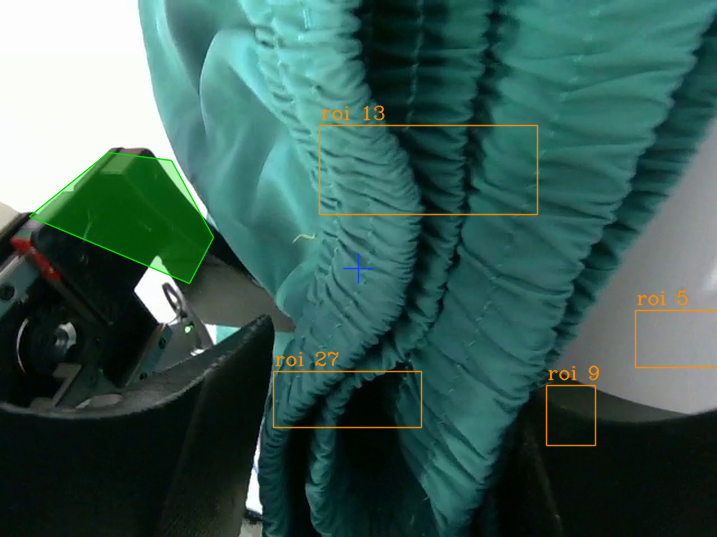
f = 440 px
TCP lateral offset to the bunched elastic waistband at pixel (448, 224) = Right: 2 centimetres.
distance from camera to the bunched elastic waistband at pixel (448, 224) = 9 centimetres.
